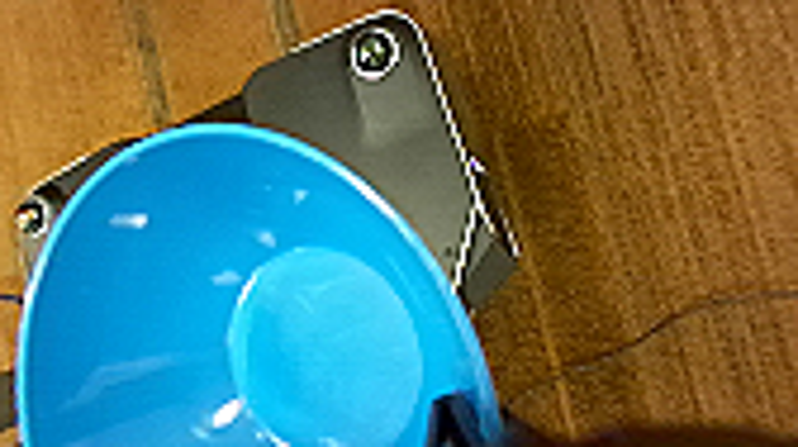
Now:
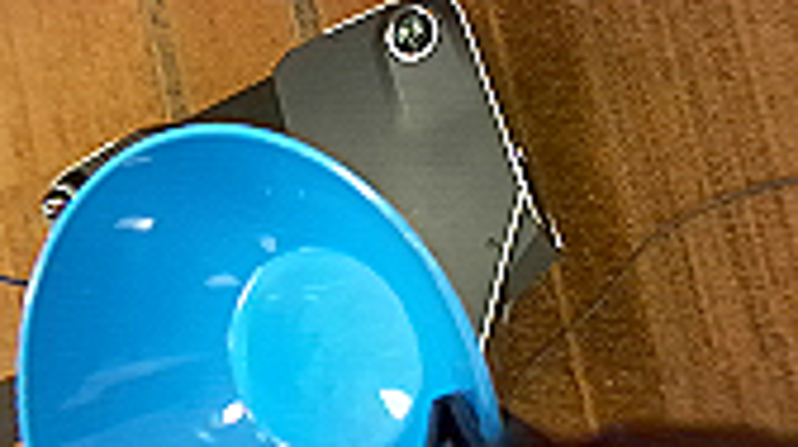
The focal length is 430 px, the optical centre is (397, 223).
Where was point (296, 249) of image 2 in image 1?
moved
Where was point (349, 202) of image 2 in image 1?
moved
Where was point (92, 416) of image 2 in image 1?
moved
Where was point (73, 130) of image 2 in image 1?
hidden
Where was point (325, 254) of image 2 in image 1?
moved
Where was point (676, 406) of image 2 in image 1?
out of view
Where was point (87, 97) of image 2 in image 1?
hidden
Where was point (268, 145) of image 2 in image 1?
on the gripper
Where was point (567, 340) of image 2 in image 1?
out of view
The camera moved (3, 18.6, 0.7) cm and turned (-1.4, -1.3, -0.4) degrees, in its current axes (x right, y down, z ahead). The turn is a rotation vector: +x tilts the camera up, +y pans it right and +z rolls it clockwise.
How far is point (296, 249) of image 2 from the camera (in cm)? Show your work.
Same point in image 1: it moved, so can't triangulate
Depth by eye ~ 18.8 cm
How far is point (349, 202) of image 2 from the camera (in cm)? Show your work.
Same point in image 1: it moved, so can't triangulate
Depth by eye ~ 15.9 cm
